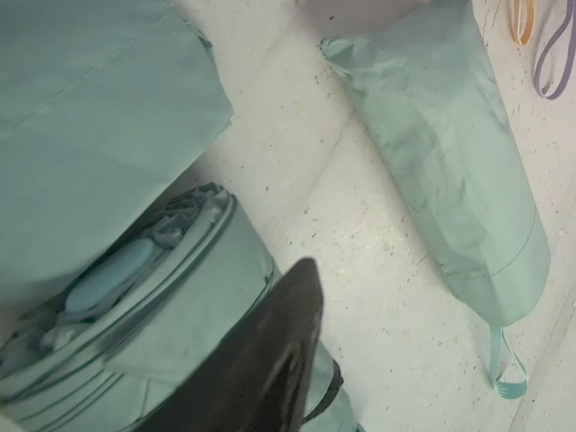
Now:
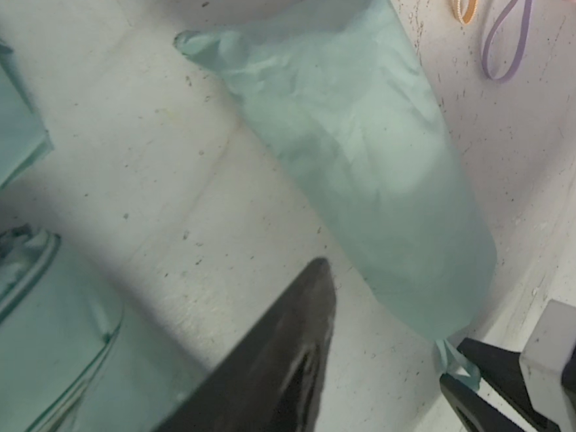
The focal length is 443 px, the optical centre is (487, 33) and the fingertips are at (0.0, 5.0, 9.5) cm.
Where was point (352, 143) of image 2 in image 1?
[447, 136]
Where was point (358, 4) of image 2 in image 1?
[453, 20]
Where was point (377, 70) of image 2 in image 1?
[468, 75]
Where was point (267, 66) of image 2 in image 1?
[388, 66]
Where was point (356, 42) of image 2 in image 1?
[454, 50]
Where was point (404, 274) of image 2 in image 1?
[480, 259]
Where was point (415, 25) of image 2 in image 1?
[482, 44]
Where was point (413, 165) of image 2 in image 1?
[491, 160]
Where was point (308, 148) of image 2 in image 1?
[411, 139]
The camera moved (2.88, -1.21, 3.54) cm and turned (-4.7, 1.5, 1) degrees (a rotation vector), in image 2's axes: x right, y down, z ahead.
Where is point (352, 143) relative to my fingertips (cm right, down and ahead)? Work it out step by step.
Match in image 1: (447, 136)
Lens distortion: small
Without the rotation = (447, 136) rotated by (4.7, -1.5, -1) degrees = (437, 99)
Shift in x = 437 - 352 = 85 px
Pixels from centre = 437 - 487 = -50 px
Depth = (focal length × move right - pixels from centre × move ahead) / shift = (443 × 2.88 - (-50) × 3.54) / 85 = (1275.84 - (-177)) / 85 = 1452.84 / 85 = 17.1 cm
Right of the camera ≈ -5.2 cm
Down from the camera ≈ 4.0 cm
Offset = (right, down, depth) - fingertips = (-5.2, 4.0, 17.1) - (0.0, 5.0, 9.5) = (-5.2, -1.0, 7.6) cm
Would closing now pinch that exact spot? no
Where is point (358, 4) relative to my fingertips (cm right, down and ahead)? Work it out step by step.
Match in image 1: (453, 20)
Lens distortion: small
Without the rotation = (453, 20) rotated by (4.7, -1.5, -1) degrees = (441, -16)
Shift in x = 441 - 358 = 83 px
Pixels from centre = 441 - 487 = -46 px
Depth = (focal length × move right - pixels from centre × move ahead) / shift = (443 × 2.88 - (-46) × 3.54) / 83 = (1275.84 - (-162.84)) / 83 = 1438.68 / 83 = 17.3 cm
Right of the camera = (x - centre x) × depth / focal length = (358 - 487) × 17.3 / 443 = -5.0 cm
Down from the camera = (y - centre y) × depth / focal length = (4 - 33) × 17.3 / 443 = -1.1 cm
Offset = (right, down, depth) - fingertips = (-5.0, -1.1, 17.3) - (0.0, 5.0, 9.5) = (-5.0, -6.1, 7.8) cm
Would closing now pinch that exact spot? no
